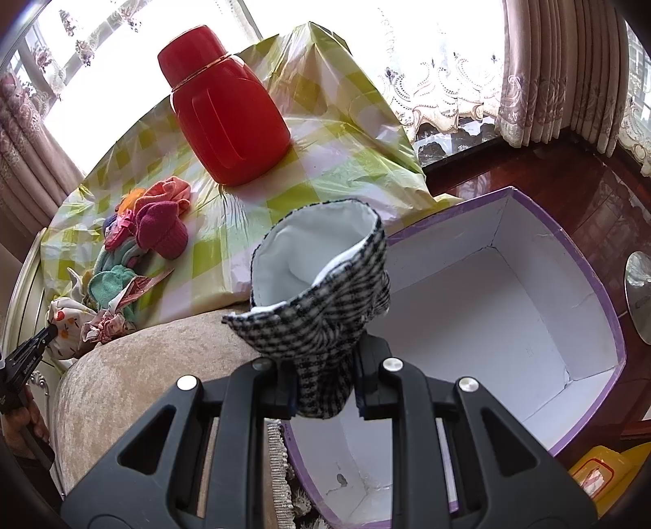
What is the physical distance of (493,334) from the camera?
24.5 centimetres

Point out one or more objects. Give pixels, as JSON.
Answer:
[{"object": "yellow plastic container", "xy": [602, 472]}]

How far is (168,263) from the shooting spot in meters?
0.290

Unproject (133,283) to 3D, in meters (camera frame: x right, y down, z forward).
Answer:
(-0.244, 0.037, 0.241)

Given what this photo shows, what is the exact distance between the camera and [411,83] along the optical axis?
29.75 inches

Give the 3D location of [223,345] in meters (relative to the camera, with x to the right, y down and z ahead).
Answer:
(-0.087, 0.076, 0.184)

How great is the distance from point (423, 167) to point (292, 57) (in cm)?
81.0

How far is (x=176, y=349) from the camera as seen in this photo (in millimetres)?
162

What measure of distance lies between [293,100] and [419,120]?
77.7cm

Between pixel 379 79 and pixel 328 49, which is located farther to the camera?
pixel 379 79

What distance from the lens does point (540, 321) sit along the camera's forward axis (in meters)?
0.227

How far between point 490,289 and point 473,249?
0.195 ft

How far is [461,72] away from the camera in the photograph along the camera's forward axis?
2.416ft

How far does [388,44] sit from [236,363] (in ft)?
3.047

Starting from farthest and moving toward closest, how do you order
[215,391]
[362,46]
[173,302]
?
[362,46] → [173,302] → [215,391]

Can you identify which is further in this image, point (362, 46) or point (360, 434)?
point (362, 46)

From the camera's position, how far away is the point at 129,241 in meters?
0.279

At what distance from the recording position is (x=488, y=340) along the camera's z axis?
0.243m
